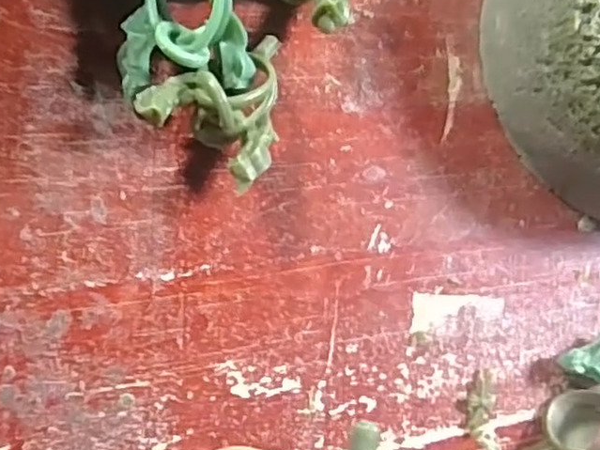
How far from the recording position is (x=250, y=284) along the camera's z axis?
0.188m

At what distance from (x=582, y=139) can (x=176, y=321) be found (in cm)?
12.5

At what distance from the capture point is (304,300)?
0.622 feet

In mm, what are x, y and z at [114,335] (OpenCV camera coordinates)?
(-52, 31, 180)

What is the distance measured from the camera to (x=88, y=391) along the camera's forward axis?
177mm

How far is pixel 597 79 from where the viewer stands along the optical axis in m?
0.170

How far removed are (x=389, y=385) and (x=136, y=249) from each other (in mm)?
84

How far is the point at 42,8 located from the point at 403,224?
12.2 cm

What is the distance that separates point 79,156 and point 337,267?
81 mm

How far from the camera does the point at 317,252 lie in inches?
7.57

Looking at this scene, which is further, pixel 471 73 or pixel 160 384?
pixel 471 73

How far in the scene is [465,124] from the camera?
0.671 ft

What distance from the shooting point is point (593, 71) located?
17.1cm

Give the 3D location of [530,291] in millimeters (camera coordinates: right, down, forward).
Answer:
(72, 21, 202)

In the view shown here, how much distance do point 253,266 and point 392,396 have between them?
5.7 centimetres

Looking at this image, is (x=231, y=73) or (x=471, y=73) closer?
(x=231, y=73)

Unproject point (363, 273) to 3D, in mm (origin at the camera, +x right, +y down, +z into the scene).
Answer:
(19, 15, 194)

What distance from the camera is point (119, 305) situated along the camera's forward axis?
181 mm

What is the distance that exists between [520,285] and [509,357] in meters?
0.023

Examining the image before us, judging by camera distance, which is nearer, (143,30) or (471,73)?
(143,30)

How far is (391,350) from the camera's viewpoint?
0.631 ft
